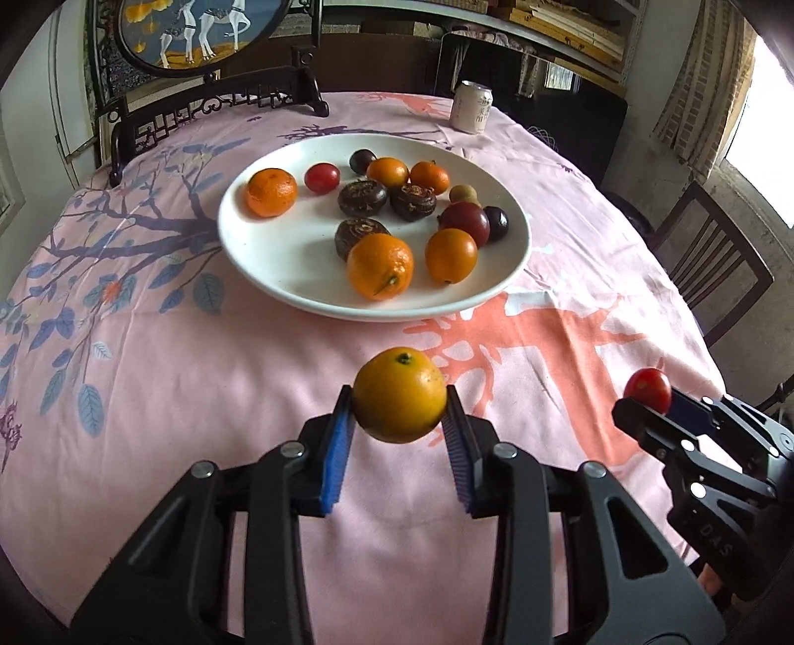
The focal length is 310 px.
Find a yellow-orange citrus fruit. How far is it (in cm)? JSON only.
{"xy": [399, 402], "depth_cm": 9.9}
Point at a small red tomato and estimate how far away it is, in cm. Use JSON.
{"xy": [322, 177], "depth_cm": 24.9}
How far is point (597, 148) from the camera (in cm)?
108.0
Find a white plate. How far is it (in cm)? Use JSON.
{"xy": [258, 258], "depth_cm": 19.9}
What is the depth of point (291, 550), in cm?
4.4
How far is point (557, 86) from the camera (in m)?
1.773
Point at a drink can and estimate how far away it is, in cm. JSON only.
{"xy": [471, 108], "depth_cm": 41.4}
